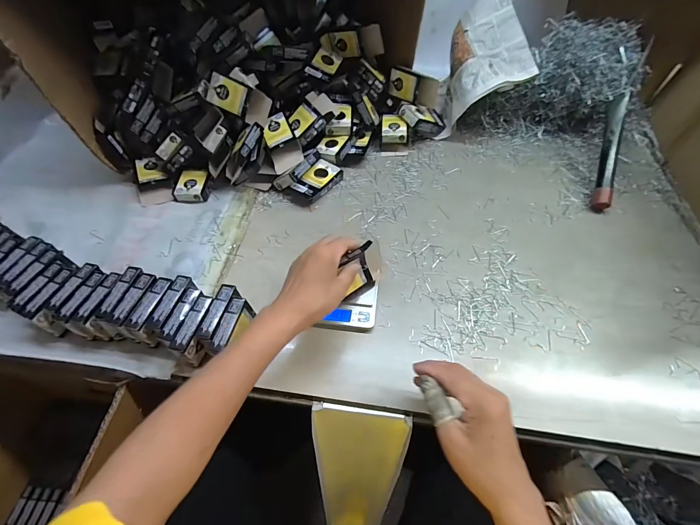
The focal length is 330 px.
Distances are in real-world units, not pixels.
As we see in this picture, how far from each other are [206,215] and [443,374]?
45.3 cm

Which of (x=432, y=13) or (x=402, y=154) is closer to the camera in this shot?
(x=402, y=154)

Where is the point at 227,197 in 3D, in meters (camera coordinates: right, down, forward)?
(-0.218, -0.115, 0.586)

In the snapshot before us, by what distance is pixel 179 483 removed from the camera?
0.28 metres

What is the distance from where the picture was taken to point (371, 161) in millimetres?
645

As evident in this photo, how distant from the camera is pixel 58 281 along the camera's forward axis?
0.42 meters

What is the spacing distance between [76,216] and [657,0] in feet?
3.62

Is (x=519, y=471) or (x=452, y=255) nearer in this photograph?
(x=519, y=471)

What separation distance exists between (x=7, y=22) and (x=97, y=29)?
30.9 centimetres

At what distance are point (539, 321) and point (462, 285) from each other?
0.355 feet

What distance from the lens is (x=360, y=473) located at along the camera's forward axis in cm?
39.3

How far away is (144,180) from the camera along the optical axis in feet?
1.90

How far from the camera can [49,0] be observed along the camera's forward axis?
20.35 inches

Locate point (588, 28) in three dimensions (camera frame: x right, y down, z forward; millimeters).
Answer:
(411, -403, 569)

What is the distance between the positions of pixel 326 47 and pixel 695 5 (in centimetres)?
66.0

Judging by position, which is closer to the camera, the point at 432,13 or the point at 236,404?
the point at 236,404

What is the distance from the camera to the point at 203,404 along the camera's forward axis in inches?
11.11

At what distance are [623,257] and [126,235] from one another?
2.538 feet

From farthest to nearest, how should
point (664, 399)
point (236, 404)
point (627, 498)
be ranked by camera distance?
1. point (627, 498)
2. point (664, 399)
3. point (236, 404)

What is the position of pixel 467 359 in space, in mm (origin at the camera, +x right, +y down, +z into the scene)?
(146, 120, 411)

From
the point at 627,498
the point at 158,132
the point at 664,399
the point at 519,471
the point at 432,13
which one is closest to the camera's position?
the point at 519,471

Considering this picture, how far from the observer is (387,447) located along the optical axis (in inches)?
15.26

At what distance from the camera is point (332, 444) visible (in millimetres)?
391
